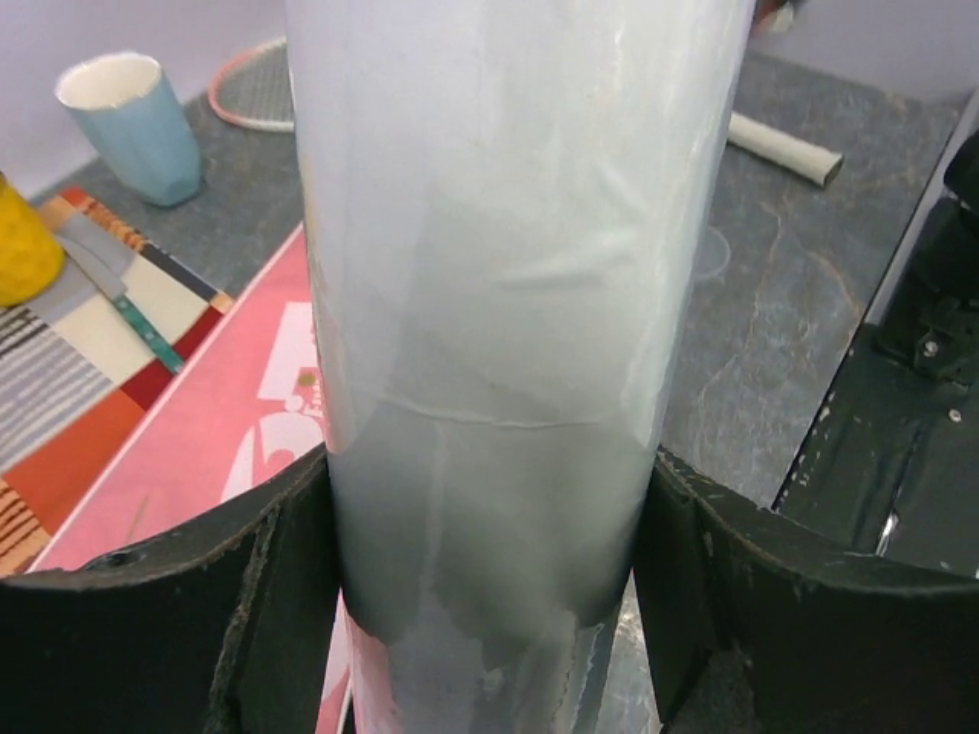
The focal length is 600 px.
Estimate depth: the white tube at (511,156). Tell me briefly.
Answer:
It's about 7.0 cm away.
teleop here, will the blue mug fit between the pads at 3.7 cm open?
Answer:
nope
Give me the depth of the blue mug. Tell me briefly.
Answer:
51.0 cm, roughly.
